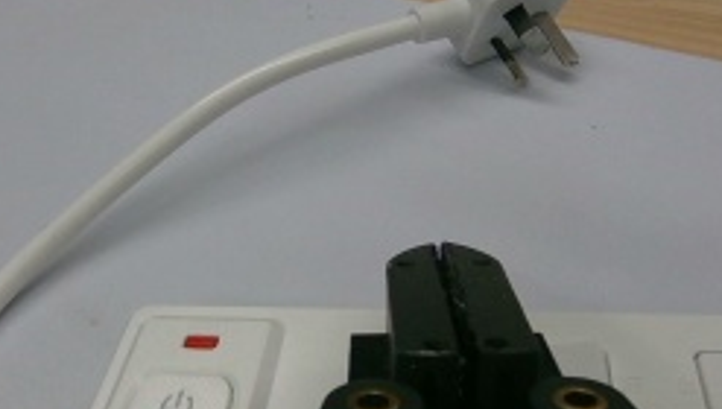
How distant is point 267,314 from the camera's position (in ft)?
0.401

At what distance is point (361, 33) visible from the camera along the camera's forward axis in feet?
0.618

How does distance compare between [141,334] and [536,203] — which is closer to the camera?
[141,334]

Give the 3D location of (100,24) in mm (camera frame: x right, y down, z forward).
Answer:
(-111, -76, 282)

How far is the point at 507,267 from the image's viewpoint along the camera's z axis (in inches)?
6.06

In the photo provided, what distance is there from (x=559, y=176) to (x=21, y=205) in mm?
160

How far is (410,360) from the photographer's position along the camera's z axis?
7.4 centimetres

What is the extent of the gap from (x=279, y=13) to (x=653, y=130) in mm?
156

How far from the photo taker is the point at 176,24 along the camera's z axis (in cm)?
27.1

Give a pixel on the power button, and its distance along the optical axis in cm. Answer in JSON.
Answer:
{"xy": [176, 407], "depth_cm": 10.8}

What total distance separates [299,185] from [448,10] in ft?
0.228

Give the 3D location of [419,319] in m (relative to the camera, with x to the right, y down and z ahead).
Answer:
(0.008, 0.015, 0.081)

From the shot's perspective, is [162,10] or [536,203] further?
[162,10]

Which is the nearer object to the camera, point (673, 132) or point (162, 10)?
point (673, 132)

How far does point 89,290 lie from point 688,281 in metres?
0.149

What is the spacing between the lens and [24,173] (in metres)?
0.210

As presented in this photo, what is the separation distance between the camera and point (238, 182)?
192mm

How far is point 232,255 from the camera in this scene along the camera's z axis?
0.170 m

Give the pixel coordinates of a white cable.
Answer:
(100, 208)
